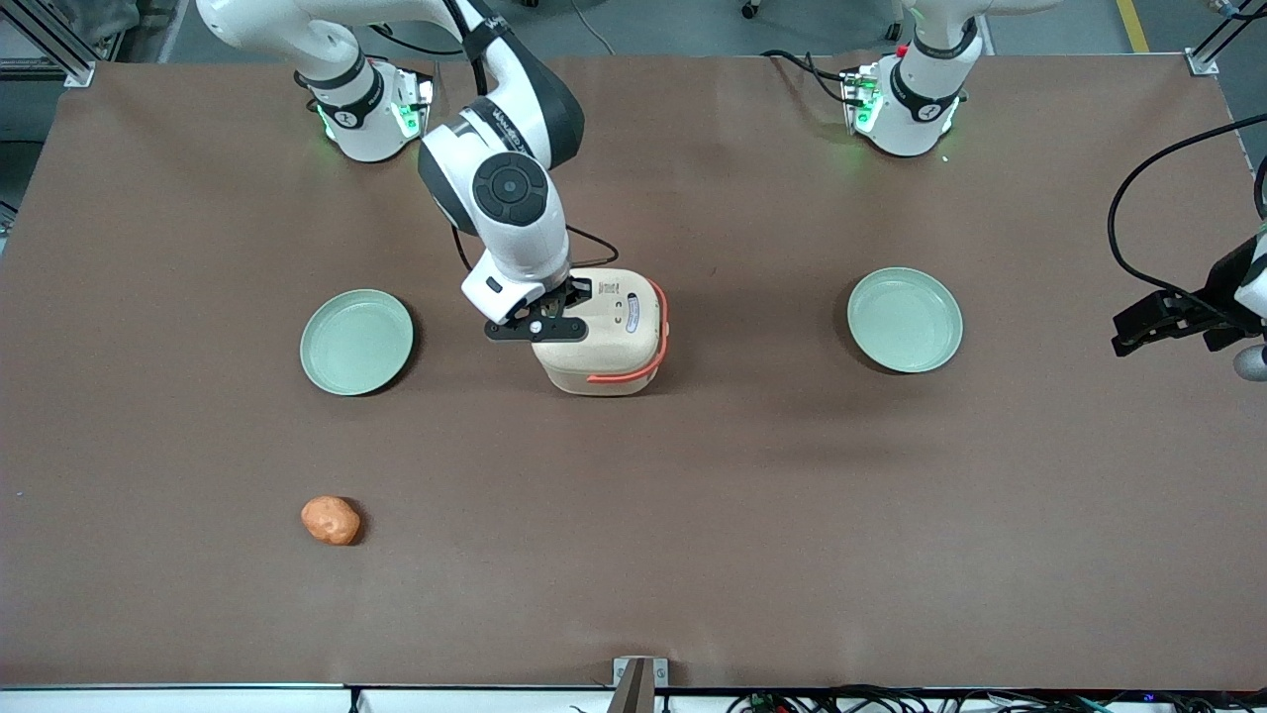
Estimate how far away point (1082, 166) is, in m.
1.263
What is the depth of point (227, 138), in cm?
132.4
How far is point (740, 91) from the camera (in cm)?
134.0
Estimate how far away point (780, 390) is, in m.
1.113
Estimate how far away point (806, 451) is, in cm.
107.5
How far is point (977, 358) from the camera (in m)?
1.132
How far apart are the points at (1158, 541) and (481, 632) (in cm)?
105.4
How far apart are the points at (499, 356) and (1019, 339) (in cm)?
90.9
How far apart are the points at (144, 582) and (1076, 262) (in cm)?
167.3
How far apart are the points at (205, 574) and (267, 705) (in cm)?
22.6
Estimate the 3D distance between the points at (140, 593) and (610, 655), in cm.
73.9
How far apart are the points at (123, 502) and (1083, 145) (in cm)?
186.0
